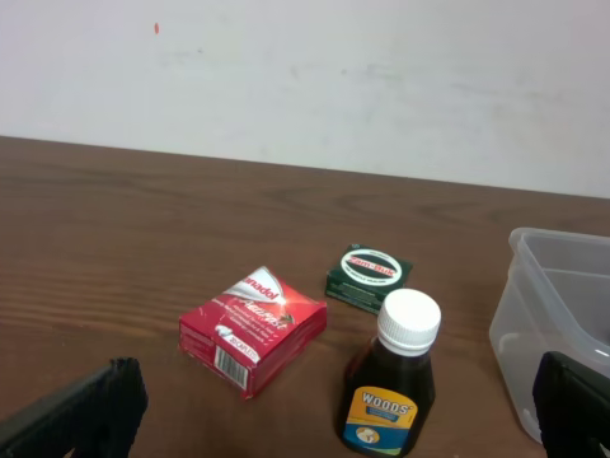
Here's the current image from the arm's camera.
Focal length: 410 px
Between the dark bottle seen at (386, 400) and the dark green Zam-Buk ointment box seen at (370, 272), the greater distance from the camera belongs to the dark green Zam-Buk ointment box.
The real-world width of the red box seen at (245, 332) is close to 8.2 centimetres.
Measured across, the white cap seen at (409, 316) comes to 2.8 centimetres.
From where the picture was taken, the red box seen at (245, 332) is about 28.0 centimetres away.
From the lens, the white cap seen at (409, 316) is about 20.4 centimetres away.
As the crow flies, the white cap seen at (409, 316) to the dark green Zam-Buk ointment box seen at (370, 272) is 16.8 centimetres.
